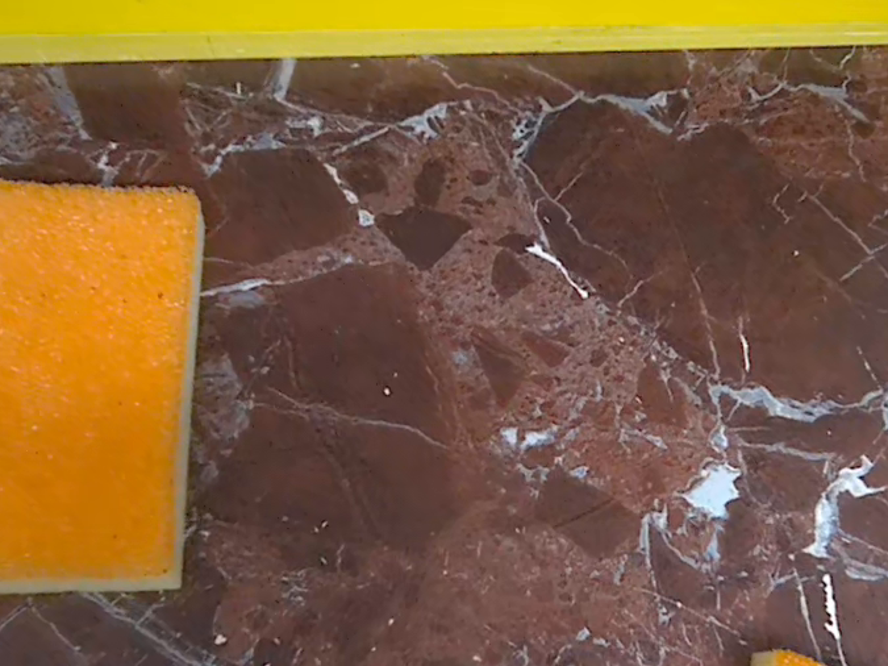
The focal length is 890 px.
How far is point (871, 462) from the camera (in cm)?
31.2
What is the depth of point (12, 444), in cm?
24.2
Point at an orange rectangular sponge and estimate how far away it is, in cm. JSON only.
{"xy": [45, 503], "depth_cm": 23.9}
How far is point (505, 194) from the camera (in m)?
0.324
